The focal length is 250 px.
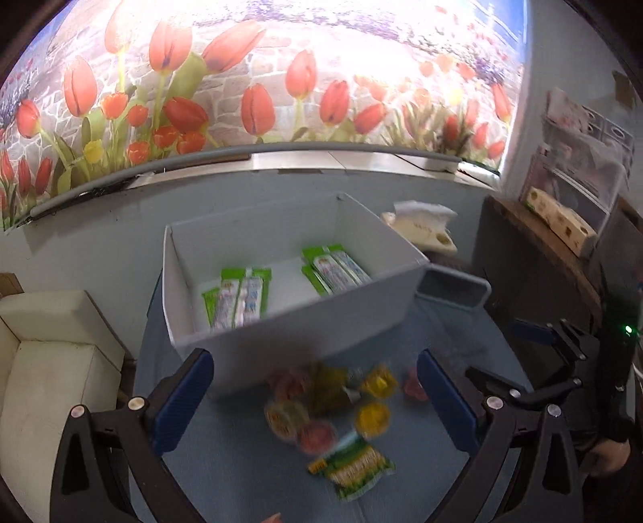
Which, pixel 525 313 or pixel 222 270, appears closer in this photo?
pixel 222 270

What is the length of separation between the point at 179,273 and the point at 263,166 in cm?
27.7

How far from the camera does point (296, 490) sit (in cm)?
17.8

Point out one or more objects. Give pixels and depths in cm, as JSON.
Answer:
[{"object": "green pack", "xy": [354, 469], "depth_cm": 18.0}, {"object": "white box", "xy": [322, 322], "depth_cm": 24.2}]

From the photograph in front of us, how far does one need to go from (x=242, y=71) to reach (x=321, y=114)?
172mm

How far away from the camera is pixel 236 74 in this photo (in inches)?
11.51

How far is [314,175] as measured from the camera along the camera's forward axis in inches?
18.92

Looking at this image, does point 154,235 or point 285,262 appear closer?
point 285,262

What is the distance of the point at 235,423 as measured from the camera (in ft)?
0.747

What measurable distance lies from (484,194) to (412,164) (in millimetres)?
253

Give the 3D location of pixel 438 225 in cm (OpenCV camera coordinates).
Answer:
(22.3, -9.7, 40.8)

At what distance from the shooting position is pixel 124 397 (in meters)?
0.623

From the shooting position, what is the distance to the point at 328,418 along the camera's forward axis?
0.244 metres

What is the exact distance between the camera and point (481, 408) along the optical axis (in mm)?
61

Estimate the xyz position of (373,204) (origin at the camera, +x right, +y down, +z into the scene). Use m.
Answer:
(0.131, -0.172, 0.551)

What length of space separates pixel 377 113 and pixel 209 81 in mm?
329

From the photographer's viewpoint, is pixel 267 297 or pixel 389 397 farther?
pixel 267 297

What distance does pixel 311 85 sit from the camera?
343mm
